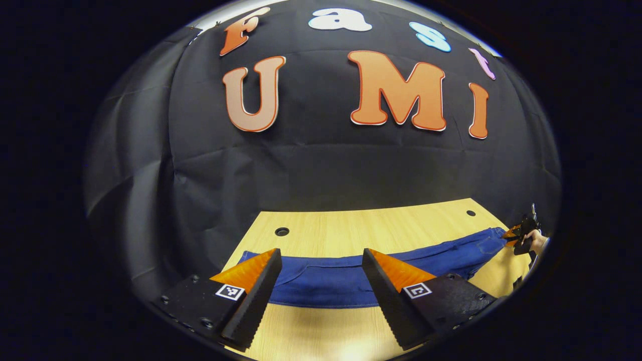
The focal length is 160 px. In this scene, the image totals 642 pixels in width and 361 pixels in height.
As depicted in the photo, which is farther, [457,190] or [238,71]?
[457,190]

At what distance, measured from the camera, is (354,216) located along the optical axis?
2.231 feet

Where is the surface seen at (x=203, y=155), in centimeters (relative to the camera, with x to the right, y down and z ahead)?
(-52.0, -14.3, 56.6)

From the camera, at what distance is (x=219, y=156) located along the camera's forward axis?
605 mm

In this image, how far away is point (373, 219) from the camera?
2.108ft

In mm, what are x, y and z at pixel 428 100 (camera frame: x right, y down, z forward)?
(380, -333, 394)

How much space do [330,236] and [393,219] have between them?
11.24 inches

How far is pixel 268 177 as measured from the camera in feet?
2.155

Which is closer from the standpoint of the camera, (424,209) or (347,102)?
(347,102)

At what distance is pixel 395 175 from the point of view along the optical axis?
59.4cm

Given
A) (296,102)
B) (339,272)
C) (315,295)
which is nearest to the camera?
(315,295)

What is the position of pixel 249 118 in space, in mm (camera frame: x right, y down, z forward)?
(-268, -277, 516)

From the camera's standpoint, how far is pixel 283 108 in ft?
1.570

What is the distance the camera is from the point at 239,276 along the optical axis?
0.086m

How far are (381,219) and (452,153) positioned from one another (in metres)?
0.463

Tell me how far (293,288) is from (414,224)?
0.528 meters

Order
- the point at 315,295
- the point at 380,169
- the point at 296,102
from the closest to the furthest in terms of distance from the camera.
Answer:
the point at 315,295 < the point at 296,102 < the point at 380,169

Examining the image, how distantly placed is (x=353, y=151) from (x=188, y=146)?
70.8cm

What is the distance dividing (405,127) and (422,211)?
0.450 meters

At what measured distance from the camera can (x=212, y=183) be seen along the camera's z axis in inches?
24.80

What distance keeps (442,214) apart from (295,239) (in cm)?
66.6

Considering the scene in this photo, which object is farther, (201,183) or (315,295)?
(201,183)

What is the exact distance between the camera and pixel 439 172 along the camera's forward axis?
0.570m
